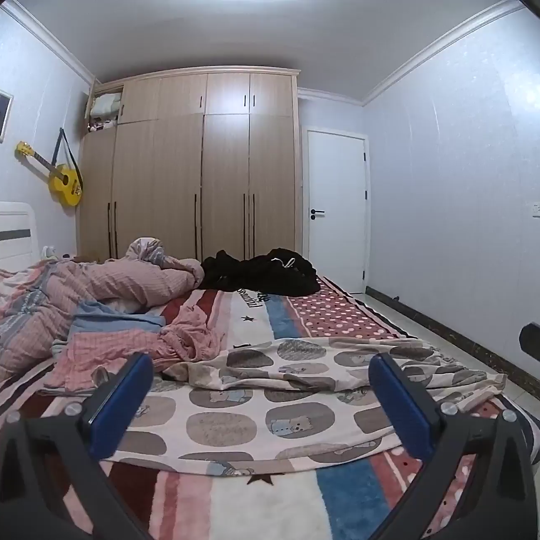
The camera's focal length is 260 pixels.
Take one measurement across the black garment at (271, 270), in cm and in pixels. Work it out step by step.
Actual size ≈ 60.5 cm
Edge pixels: (202, 265), (316, 274)
Apparent size = √((316 − 202)² + (274 − 265)²) = 114 px
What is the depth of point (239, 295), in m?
1.174
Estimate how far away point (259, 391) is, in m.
0.473
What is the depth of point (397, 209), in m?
2.347
